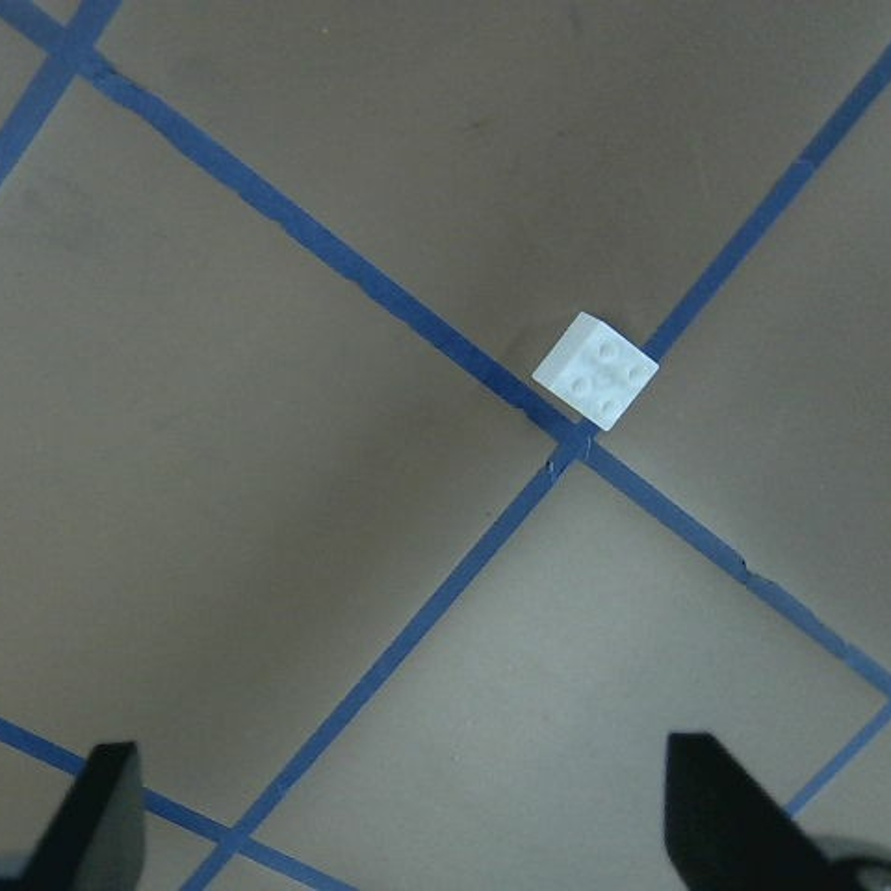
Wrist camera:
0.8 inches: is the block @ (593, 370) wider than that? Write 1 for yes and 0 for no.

1

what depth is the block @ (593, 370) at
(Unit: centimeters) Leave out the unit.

32.4

